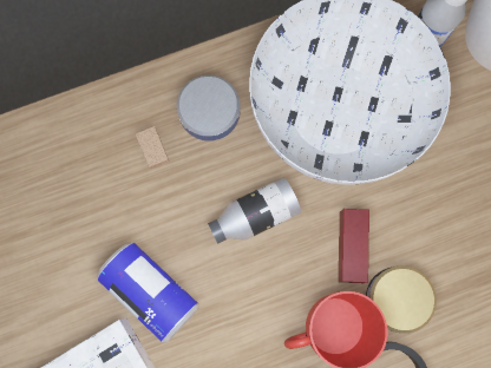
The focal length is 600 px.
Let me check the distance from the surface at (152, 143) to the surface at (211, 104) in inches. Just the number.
4

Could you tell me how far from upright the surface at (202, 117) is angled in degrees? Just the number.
90

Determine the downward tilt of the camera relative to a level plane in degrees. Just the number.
79

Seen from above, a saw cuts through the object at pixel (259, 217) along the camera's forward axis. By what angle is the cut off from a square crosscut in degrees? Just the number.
26

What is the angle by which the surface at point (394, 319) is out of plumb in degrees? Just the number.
90

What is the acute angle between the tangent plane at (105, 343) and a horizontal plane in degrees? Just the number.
0

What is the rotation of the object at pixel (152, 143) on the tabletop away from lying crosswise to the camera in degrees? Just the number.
67

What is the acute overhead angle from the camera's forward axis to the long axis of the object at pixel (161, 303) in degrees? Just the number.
48

